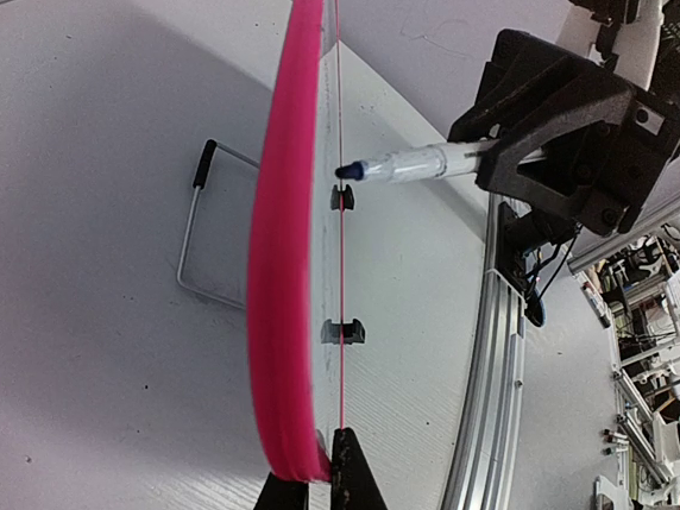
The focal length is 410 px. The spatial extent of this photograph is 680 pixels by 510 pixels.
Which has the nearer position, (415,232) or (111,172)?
(111,172)

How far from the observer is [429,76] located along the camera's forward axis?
71.5cm

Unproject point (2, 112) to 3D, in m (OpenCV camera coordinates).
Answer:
(-0.289, -0.119, 0.247)

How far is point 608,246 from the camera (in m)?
0.795

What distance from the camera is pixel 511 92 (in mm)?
136

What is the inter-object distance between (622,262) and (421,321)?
3.925 m

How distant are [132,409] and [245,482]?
0.312 ft

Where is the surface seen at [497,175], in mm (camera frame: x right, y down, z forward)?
(50, -25, 119)

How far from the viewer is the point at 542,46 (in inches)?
5.70

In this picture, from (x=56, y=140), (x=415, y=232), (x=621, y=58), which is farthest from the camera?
(x=415, y=232)

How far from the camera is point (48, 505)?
0.550 feet

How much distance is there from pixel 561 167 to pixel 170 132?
339mm

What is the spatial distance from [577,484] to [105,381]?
0.667 meters

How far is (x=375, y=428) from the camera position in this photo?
34.5cm

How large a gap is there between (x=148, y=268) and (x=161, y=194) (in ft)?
0.235

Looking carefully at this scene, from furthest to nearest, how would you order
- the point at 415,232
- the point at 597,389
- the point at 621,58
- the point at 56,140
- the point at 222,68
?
1. the point at 597,389
2. the point at 415,232
3. the point at 222,68
4. the point at 56,140
5. the point at 621,58

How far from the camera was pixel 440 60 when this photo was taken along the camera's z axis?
27.08 inches

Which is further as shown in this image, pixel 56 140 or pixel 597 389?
pixel 597 389

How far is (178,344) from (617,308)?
183.6 cm

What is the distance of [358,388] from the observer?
0.356 m

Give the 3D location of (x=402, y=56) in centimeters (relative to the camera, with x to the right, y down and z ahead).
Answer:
(12.3, -37.8, 70.6)

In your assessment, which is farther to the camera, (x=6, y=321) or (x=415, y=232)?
(x=415, y=232)

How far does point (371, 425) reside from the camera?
34.5cm
